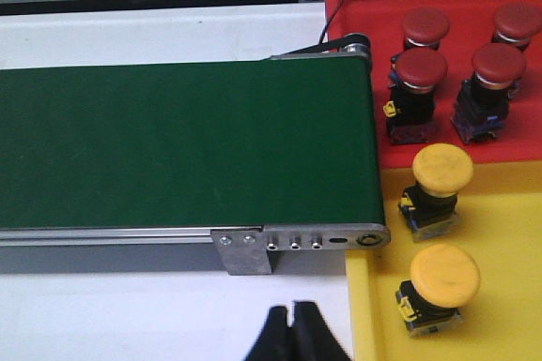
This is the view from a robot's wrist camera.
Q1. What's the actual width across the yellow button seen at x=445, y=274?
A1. Approximately 1.5 inches

